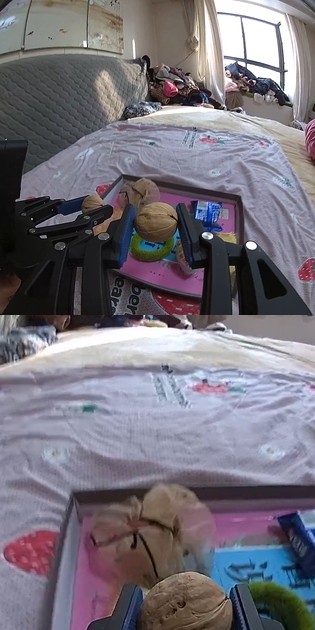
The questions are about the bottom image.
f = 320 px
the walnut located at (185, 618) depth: 0.094 m
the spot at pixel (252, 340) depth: 1.237 m
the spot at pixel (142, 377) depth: 0.652 m
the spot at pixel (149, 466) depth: 0.351 m
